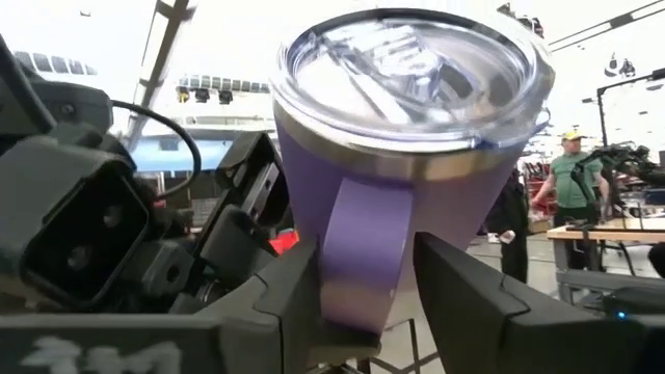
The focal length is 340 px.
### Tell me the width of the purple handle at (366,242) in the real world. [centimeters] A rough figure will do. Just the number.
2

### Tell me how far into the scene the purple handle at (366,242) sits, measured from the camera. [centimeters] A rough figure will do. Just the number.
9

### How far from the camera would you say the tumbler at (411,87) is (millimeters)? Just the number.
103

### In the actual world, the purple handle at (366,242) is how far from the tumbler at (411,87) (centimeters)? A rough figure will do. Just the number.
5

